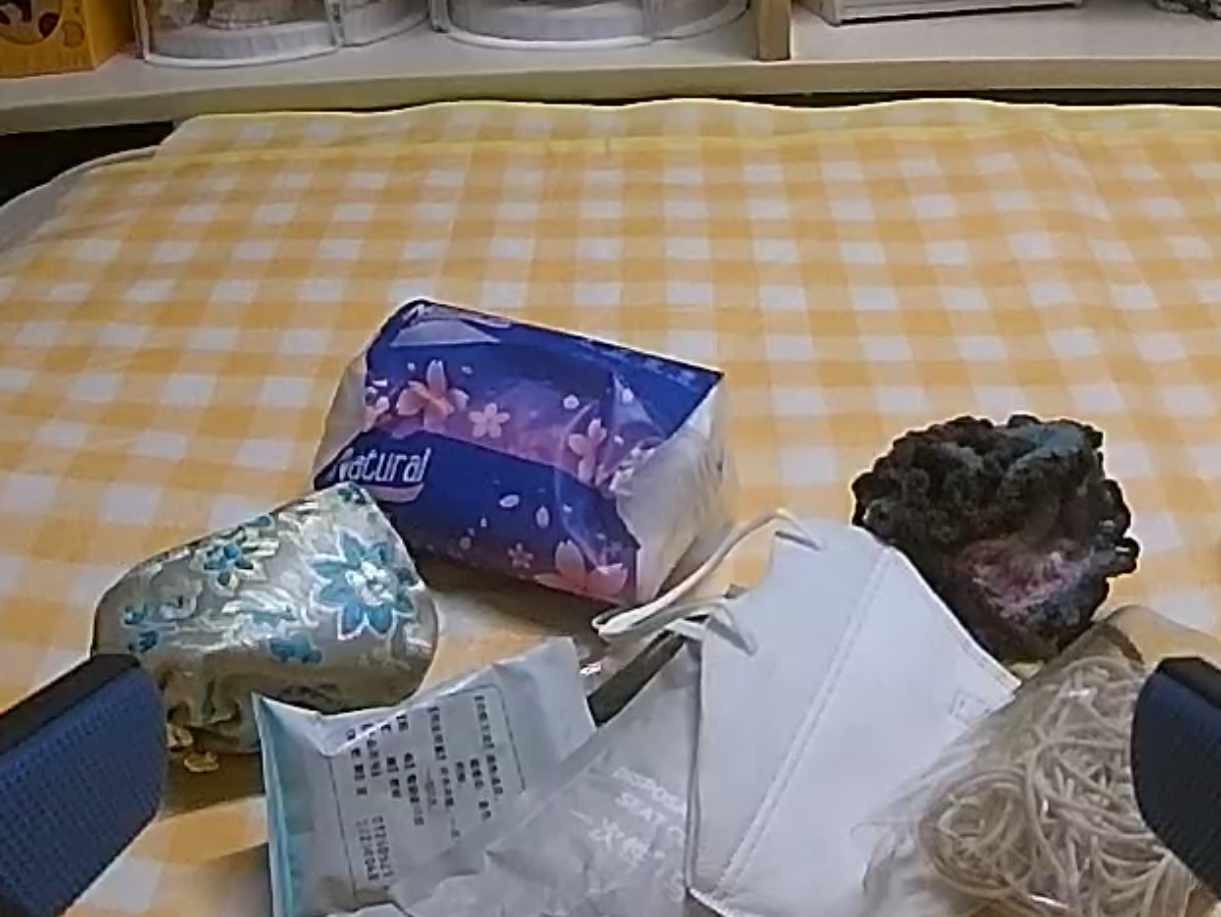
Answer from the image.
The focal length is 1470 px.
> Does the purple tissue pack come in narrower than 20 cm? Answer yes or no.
yes
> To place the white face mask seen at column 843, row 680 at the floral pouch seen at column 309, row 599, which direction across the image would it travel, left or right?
left
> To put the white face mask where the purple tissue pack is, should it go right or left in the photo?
left
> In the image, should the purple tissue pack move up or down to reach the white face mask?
down
